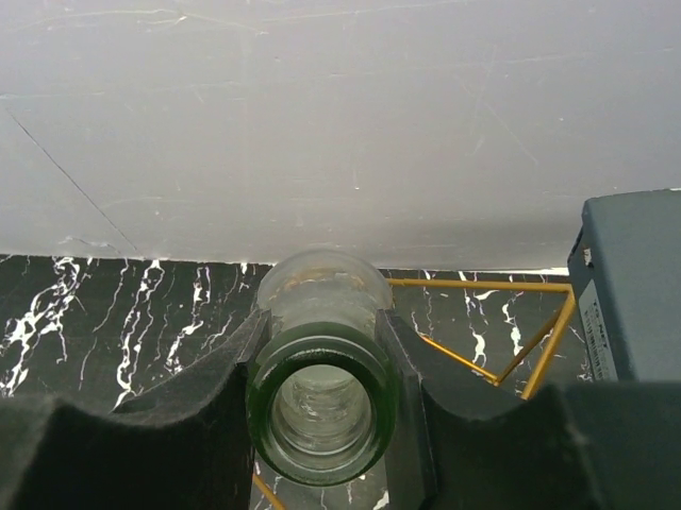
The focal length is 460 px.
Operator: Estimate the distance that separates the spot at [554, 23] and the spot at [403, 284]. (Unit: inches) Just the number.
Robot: 10.7
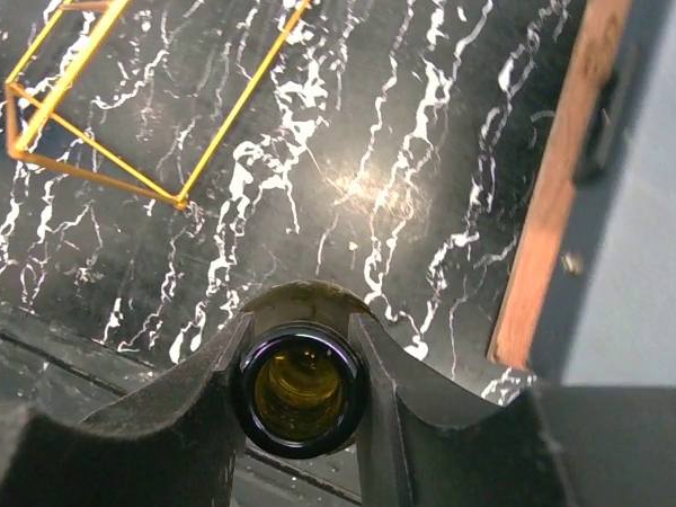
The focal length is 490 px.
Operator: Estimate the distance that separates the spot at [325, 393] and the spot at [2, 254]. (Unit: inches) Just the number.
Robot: 17.5
